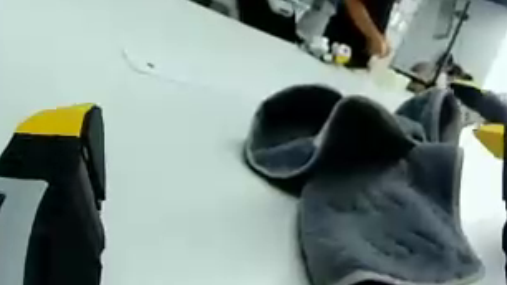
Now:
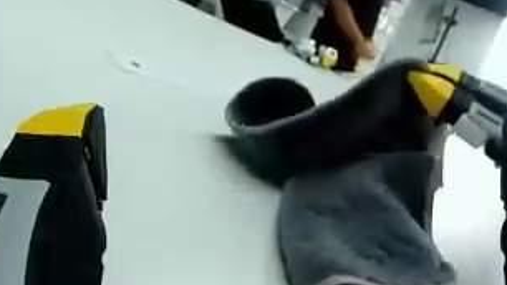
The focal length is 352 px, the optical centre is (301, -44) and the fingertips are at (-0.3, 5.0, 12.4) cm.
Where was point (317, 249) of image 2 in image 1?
[339, 246]
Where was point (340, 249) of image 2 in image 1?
[361, 246]
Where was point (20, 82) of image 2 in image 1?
[23, 83]
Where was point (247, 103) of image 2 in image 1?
[271, 107]
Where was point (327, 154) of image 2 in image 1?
[347, 154]
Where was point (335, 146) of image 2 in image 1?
[355, 146]
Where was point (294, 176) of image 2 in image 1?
[314, 175]
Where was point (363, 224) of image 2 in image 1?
[384, 221]
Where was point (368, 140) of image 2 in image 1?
[388, 139]
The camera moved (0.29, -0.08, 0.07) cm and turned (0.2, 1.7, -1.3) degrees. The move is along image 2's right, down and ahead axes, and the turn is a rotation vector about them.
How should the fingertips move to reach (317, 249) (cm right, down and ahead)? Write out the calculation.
Match in image 1: (339, 246)
Lens distortion: too large to triangulate
Depth: about 16.8 cm
Right of the camera: about 1.1 cm
Down from the camera: about 18.8 cm
From the fingertips = (right, down, depth) - fingertips = (1.1, 18.8, 16.8) - (-0.3, 5.0, 12.4) = (1.4, 13.8, 4.4) cm
Between the fingers? no
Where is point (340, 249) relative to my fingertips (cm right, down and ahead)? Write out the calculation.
Match in image 1: (361, 246)
Lens distortion: too large to triangulate
Depth: about 17.1 cm
Right of the camera: about 2.6 cm
Down from the camera: about 19.3 cm
From the fingertips = (right, down, depth) - fingertips = (2.6, 19.3, 17.1) - (-0.3, 5.0, 12.4) = (2.9, 14.3, 4.7) cm
Between the fingers? no
